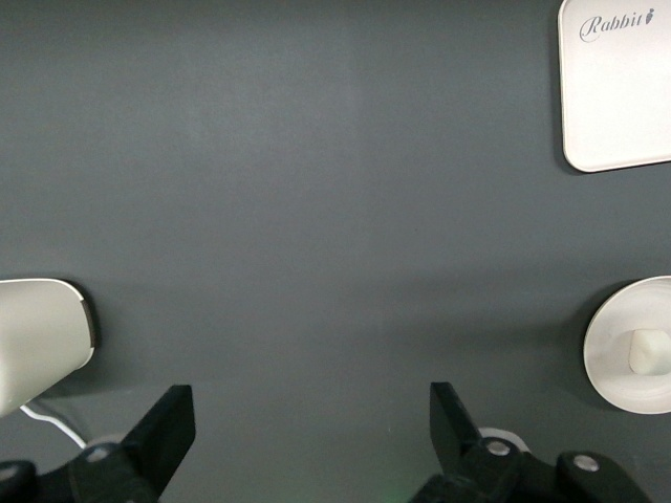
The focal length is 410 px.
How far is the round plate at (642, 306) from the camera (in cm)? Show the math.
Physical size ≈ 17.8 cm
Opposite edges: (627, 286), (627, 410)
Apparent size = 410 − 286 = 124 px
Depth = focal length × physical size / apparent size = 410 × 17.8 / 124 = 58.9 cm
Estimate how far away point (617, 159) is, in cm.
51.8
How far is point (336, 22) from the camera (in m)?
0.500
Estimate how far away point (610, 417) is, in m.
0.591
